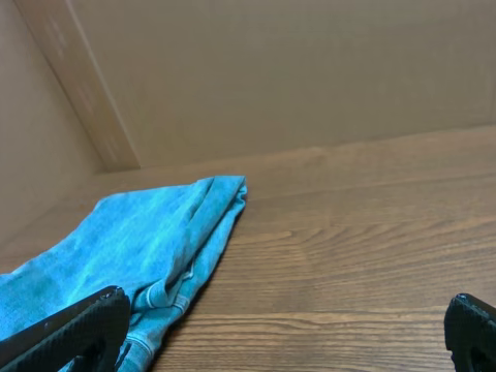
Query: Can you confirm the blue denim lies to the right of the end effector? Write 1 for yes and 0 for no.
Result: 0
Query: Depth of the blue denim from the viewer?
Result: about 37.6 cm
